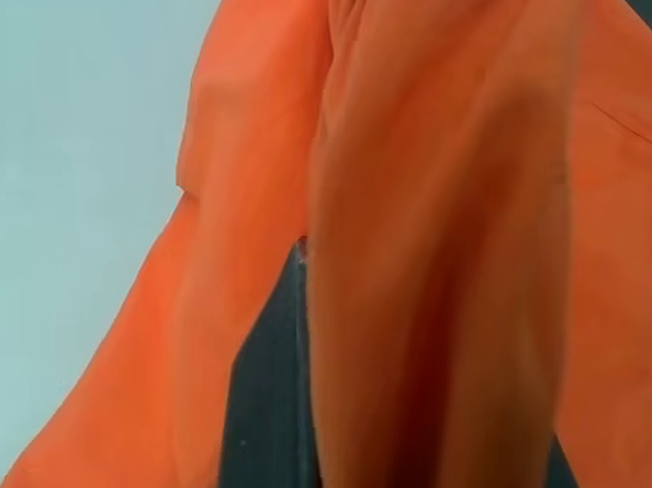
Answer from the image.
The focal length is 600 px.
- Can you tell how far the spot at pixel (292, 366) is from the camera, in mm? Digits only.
= 75
- closest to cam between the spot at pixel (552, 455) and the spot at pixel (83, 120)?
= spot at pixel (552, 455)
- Which is further into the scene, the spot at pixel (262, 318) or the spot at pixel (18, 55)?
= spot at pixel (18, 55)
- Depth of the spot at pixel (496, 398) from the viewer, in mm? Digits only.
= 81
- I want to know how far the spot at pixel (309, 469) is from the camera. Measure in mm. Digits only.
= 68
- Quick check: how far is the spot at pixel (552, 455) from the spot at pixel (262, 318), in mm? Digits only.
= 42
